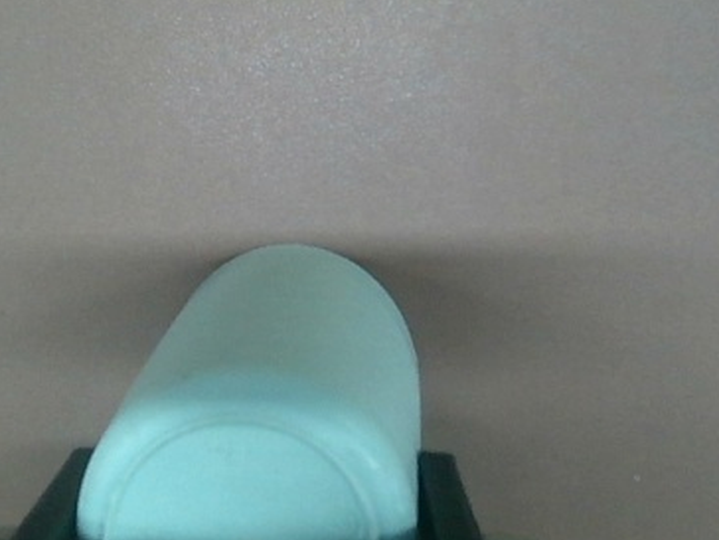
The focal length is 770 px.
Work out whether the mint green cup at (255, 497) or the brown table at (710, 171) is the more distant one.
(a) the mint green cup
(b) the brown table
(b)
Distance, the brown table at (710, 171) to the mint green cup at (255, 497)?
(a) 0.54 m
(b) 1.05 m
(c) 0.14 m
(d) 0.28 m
(c)
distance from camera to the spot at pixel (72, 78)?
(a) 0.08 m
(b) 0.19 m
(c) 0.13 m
(b)
